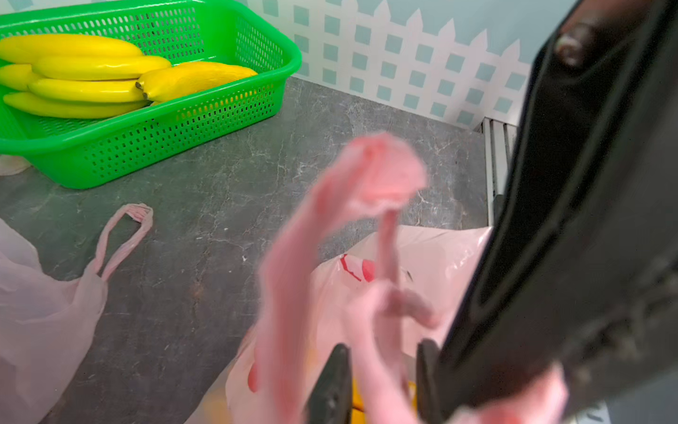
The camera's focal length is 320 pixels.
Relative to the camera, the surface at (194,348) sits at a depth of 13.1 in.
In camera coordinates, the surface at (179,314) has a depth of 13.8 in.
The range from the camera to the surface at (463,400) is 2.4 in.
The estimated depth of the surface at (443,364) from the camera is 2.8 in.
